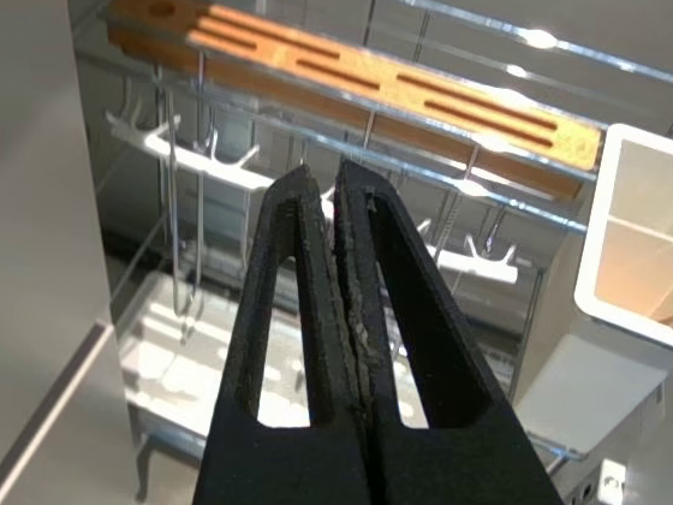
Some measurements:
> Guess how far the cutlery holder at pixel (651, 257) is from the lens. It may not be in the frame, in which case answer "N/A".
18.9 inches
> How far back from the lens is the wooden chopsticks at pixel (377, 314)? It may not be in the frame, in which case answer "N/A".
N/A
